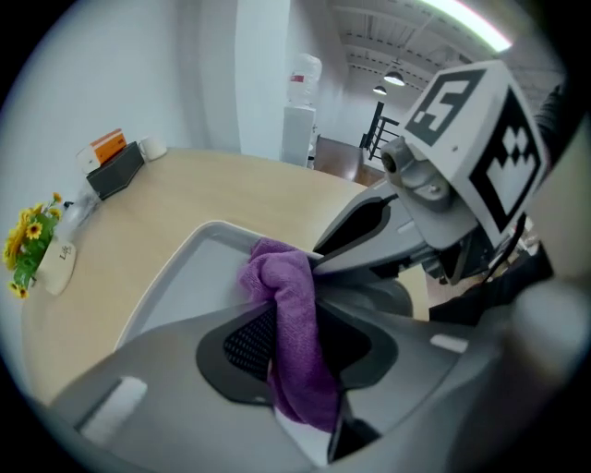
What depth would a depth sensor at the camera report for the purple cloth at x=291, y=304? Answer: 0.087 meters
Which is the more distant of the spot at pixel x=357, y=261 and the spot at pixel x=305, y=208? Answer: The spot at pixel x=305, y=208
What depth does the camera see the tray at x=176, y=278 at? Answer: 0.119 meters
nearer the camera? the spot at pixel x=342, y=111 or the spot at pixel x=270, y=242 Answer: The spot at pixel x=270, y=242
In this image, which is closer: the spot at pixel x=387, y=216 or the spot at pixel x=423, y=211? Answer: The spot at pixel x=423, y=211
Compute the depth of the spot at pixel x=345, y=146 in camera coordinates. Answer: 3.344 meters
